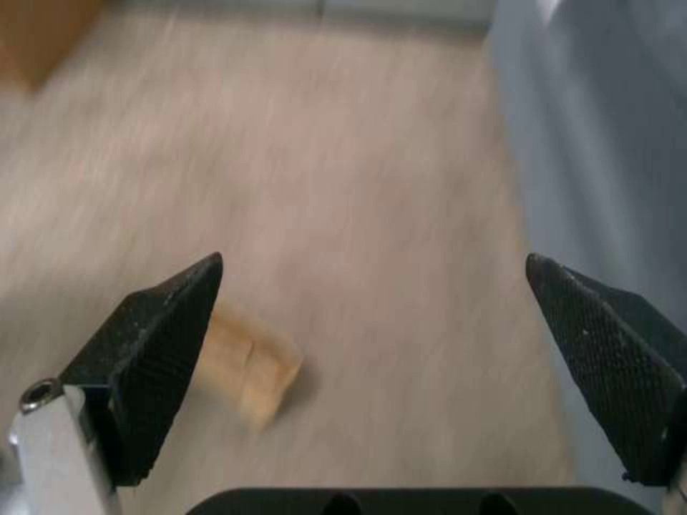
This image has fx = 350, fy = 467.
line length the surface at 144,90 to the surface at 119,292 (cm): 32.0
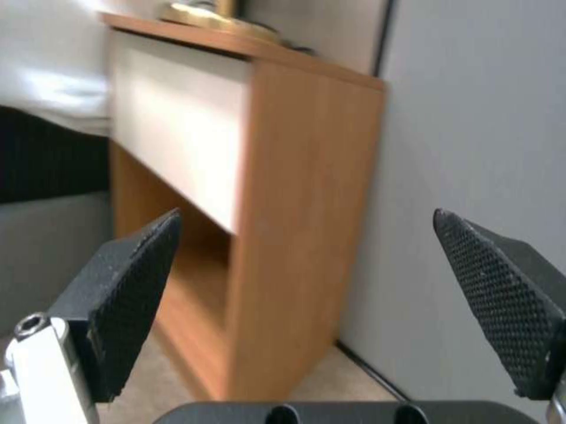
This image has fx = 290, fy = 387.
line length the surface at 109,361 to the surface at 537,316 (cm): 11.1
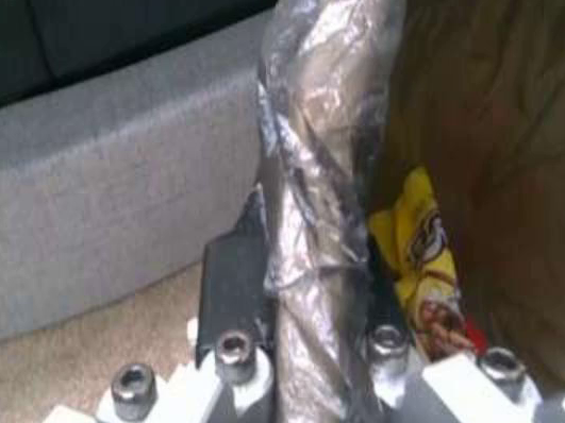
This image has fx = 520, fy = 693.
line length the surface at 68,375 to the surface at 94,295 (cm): 6.3
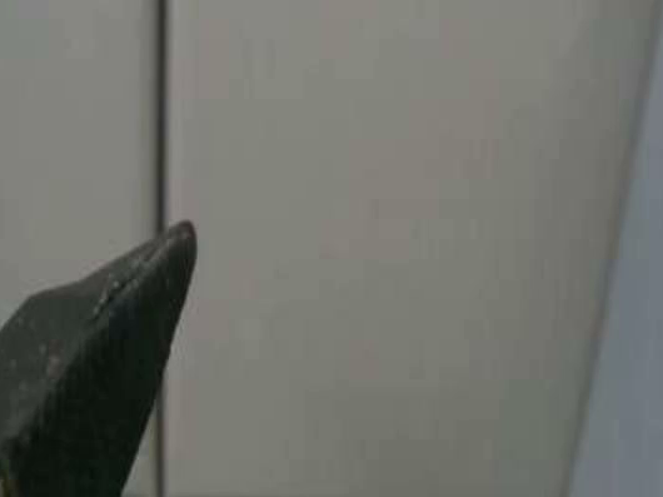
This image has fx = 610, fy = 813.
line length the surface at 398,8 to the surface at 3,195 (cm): 33.6
